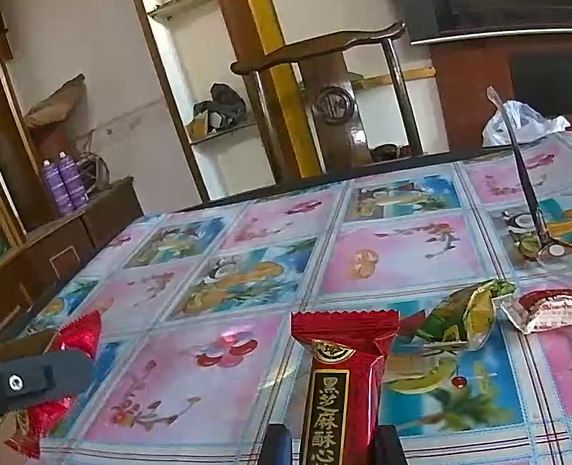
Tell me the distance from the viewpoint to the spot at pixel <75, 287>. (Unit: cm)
55.8

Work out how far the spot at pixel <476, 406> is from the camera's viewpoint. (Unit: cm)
19.4

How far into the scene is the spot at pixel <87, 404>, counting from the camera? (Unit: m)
0.301

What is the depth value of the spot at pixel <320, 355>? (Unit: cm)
12.3

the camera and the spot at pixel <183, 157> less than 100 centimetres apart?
no

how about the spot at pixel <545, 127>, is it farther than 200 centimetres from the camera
no

